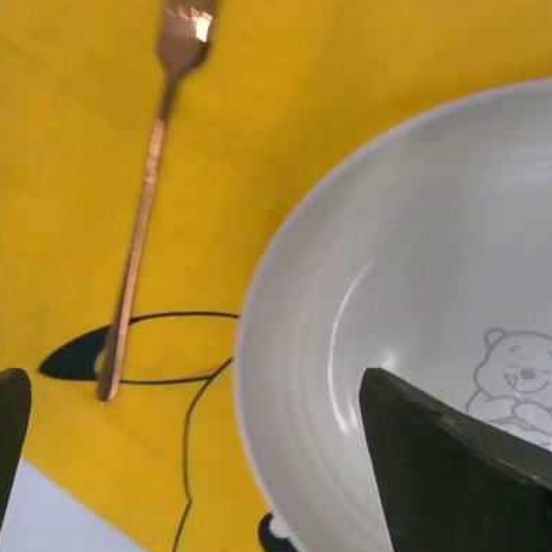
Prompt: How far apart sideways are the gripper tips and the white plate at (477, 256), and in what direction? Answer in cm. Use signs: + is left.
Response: -10

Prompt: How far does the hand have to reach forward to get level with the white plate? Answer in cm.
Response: 6

